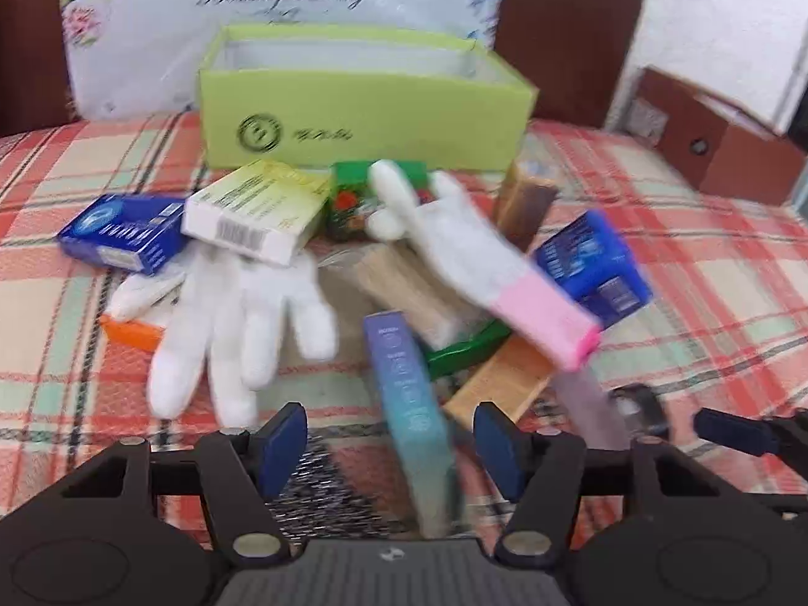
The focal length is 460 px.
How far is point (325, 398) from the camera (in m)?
0.226
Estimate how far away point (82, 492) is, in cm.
7.0
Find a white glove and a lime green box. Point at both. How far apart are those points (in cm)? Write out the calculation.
White glove: at (450, 235), depth ≈ 24.4 cm
Lime green box: at (309, 95), depth ≈ 31.8 cm
Gap across the image ≈ 15.1 cm
Depth gap = 31.8 − 24.4 = 7.4 cm
Distance = √(gap across the image² + depth gap²) = √(15.1² + 7.4²) = 16.8 cm
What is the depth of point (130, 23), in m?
0.352
